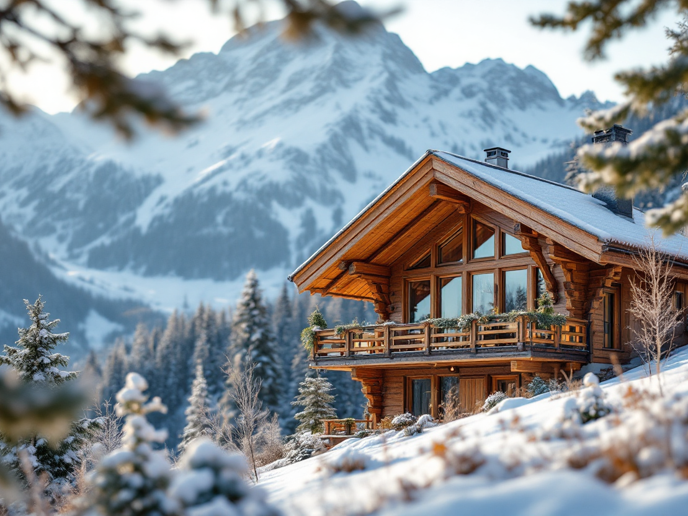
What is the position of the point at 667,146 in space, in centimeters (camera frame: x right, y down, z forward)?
(290, -100, 702)

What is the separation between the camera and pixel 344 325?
2177cm

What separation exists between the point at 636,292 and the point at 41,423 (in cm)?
1658

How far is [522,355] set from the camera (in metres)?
17.5

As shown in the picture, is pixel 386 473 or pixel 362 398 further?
pixel 362 398

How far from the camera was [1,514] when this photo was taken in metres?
16.1

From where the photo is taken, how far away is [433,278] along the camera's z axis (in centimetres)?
2200

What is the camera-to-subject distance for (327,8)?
252 inches

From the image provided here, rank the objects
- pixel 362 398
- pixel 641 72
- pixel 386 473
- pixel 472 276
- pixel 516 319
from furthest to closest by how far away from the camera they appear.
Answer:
pixel 362 398
pixel 472 276
pixel 516 319
pixel 386 473
pixel 641 72

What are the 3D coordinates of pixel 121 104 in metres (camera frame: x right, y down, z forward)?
(-1.66, -1.15, 5.89)

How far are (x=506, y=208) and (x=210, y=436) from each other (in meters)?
23.7

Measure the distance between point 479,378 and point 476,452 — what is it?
13.1 m

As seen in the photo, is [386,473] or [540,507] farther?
[386,473]

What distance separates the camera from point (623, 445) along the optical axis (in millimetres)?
6700

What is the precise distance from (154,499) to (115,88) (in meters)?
3.38

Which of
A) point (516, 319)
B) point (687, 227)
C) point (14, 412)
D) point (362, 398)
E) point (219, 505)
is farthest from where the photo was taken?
point (362, 398)

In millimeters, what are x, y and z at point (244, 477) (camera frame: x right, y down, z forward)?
(-2047, 4526, 16250)

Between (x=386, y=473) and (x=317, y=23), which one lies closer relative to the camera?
(x=317, y=23)

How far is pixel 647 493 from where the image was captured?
6.02 metres

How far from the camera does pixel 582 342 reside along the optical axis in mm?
19135

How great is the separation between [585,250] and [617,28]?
9.96 metres

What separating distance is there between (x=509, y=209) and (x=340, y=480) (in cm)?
1095

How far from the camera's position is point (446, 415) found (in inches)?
606
